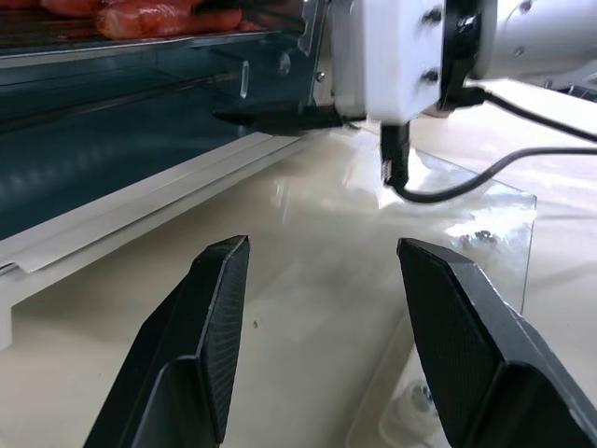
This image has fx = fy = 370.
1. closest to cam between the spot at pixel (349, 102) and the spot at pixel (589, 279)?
The spot at pixel (349, 102).
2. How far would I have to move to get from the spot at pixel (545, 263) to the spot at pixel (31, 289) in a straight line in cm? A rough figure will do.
27 cm.
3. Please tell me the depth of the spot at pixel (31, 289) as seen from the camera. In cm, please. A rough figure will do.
12 cm.
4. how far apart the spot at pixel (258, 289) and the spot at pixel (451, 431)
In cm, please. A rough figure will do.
13 cm.
